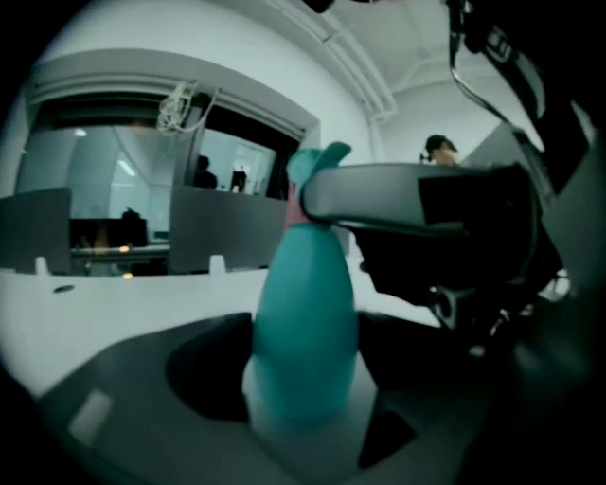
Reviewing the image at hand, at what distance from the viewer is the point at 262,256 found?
18.31 inches

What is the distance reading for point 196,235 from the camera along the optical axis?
33.7 cm

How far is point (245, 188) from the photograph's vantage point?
1.086 metres

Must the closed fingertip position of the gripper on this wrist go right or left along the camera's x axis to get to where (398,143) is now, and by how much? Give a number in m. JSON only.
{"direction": "right", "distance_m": 1.332}

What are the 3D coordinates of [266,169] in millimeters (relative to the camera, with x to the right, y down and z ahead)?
(-337, -667, 1161)

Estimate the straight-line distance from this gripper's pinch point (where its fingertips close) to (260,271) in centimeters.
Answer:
37.4

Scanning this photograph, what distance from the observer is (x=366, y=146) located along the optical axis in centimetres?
149.9

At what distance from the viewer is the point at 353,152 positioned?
48.49 inches

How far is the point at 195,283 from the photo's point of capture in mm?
290

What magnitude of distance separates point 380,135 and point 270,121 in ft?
5.846

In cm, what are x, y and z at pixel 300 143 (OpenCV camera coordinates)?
(-3.2, -82.0, 102.3)

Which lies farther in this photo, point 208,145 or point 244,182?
point 244,182

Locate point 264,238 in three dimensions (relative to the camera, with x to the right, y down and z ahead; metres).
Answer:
(-0.133, -0.020, 0.466)

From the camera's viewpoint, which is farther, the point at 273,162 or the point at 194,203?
the point at 273,162

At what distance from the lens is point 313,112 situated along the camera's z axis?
824mm

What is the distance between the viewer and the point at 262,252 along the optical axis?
1.524 feet

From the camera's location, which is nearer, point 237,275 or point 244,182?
point 237,275

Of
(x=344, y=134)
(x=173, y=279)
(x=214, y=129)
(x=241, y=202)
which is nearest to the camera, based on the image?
(x=173, y=279)

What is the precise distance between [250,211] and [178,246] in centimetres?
23.2

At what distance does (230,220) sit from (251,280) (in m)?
0.189

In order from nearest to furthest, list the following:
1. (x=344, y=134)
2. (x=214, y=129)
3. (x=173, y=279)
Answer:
(x=173, y=279) → (x=214, y=129) → (x=344, y=134)

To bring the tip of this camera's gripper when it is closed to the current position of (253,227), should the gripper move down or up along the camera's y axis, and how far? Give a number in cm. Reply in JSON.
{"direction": "up", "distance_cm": 10.5}

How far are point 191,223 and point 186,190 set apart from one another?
0.090 meters

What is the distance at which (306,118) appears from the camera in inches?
33.46

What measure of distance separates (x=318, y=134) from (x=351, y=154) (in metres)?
0.470

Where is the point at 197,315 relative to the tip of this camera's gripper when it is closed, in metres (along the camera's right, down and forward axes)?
(-0.169, 0.055, 0.062)

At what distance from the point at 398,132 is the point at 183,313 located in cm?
271.7
